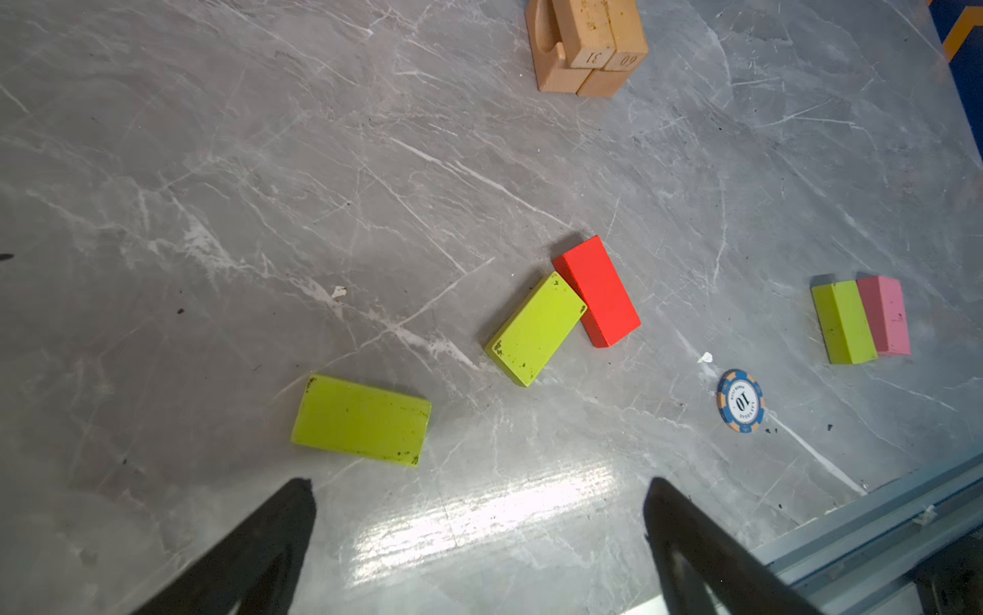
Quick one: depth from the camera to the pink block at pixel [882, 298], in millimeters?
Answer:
285 mm
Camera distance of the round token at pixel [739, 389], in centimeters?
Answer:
24.6 cm
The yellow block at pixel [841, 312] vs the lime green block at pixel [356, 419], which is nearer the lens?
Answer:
the lime green block
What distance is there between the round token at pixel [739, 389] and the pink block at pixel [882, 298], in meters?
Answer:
0.165 m
